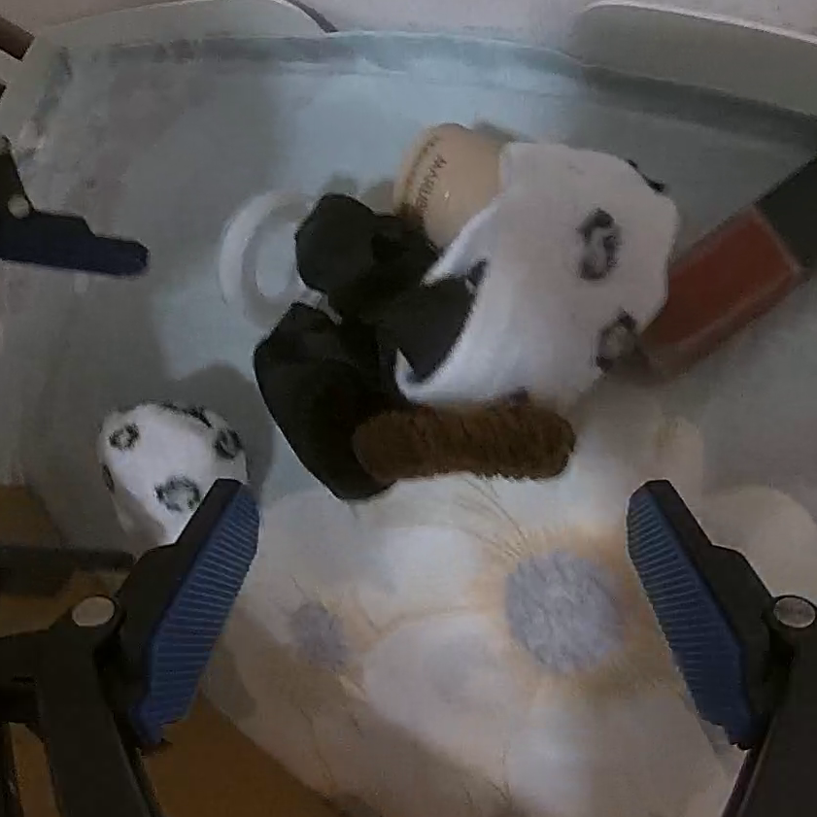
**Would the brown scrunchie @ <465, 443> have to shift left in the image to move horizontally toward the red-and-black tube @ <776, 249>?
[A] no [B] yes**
[A]

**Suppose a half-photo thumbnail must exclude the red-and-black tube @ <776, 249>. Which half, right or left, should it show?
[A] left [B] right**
[A]

